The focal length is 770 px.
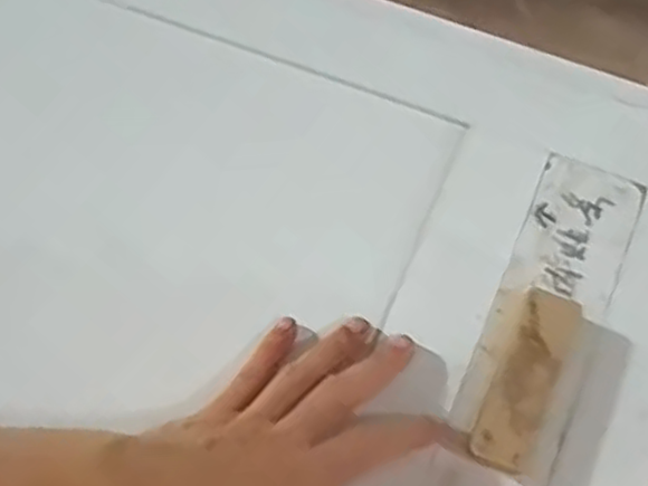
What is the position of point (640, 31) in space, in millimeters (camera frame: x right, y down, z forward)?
(259, -172, 638)

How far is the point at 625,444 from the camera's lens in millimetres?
396

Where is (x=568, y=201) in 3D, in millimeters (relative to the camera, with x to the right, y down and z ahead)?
(140, -23, 447)

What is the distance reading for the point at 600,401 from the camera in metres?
0.407

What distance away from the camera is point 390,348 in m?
0.416

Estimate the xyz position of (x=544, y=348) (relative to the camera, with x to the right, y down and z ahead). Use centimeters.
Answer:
(11.3, 5.4, 39.7)

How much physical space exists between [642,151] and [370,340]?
7.85 inches

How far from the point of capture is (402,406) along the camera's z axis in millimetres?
407

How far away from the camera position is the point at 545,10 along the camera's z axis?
2.144 feet

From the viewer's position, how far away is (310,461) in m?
0.360

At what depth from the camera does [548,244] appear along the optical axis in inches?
17.19

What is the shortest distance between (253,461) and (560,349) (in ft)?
0.548

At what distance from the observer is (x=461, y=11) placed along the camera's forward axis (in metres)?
0.656

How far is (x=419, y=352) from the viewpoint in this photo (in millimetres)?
416
